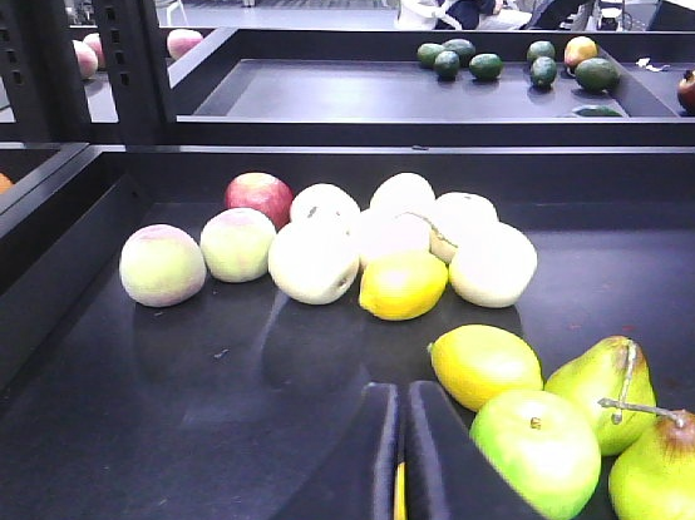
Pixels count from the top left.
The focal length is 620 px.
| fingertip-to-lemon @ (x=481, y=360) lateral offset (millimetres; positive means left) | -63 |
